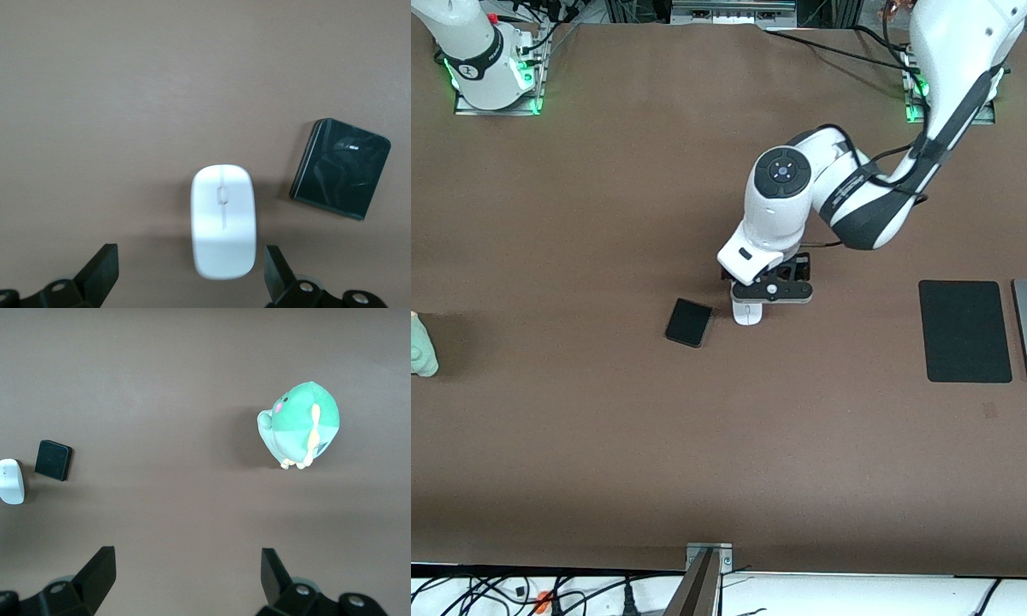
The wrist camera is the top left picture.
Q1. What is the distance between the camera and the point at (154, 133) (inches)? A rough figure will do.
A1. 9

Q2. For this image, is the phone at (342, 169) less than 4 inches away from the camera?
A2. nope

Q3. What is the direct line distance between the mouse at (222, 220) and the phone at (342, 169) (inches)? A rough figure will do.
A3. 5

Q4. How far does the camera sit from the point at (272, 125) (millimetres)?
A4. 242

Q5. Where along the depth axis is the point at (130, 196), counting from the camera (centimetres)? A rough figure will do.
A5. 25

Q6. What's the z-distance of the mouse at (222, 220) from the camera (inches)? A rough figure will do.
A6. 9

